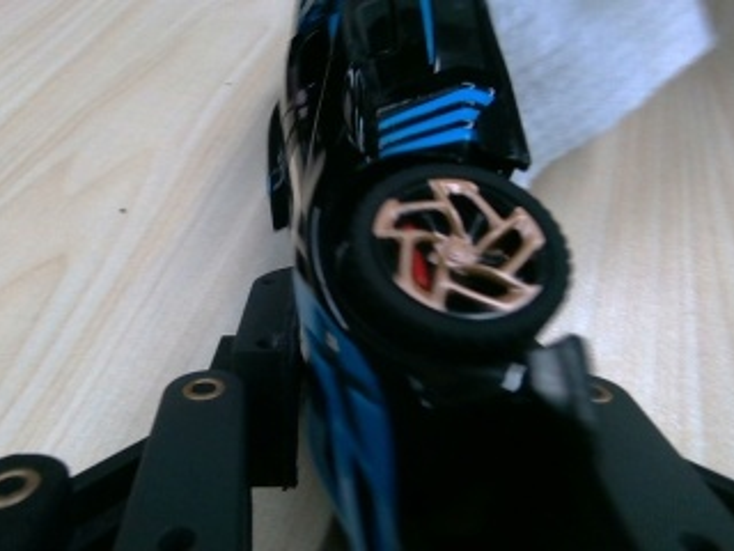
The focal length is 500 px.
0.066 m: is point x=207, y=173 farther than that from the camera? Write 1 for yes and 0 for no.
1

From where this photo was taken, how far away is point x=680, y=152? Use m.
Approx. 0.150 m.

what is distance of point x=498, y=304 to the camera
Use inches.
Approx. 2.5 in.

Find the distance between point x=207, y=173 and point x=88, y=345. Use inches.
Approx. 2.3 in.

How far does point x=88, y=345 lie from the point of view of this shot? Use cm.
Approx. 11.2 cm.

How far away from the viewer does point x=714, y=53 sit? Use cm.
Approx. 17.5 cm.

